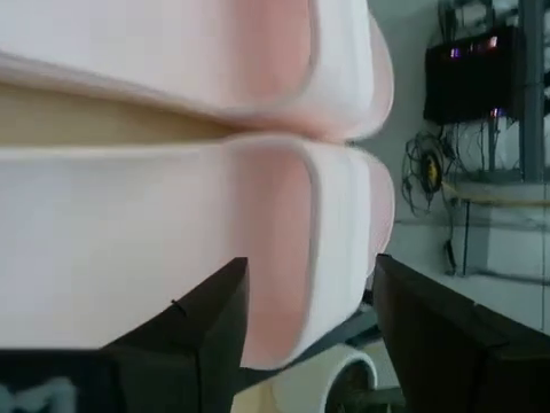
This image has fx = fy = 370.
Q: How far sideways must you move the gripper to be aligned with the pink slide at x=261, y=63?
A: 1.5 cm to the left
Q: Ignoring left-right and up-down, how far ahead of the fingers along the tool axis is the pink slide at x=261, y=63?
A: 5.9 cm
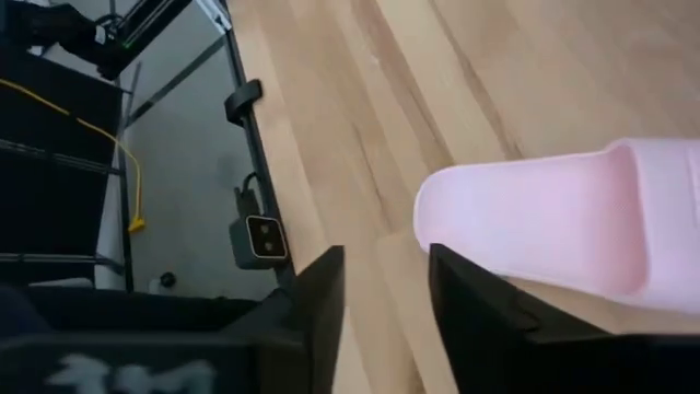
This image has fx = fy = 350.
Q: How far sideways must you move the gripper to be aligned with the pink slide at x=580, y=222?
A: 13.3 cm to the right
Q: Ignoring left-right and up-down, how far ahead of the fingers along the tool axis is the pink slide at x=580, y=222?
A: 10.6 cm
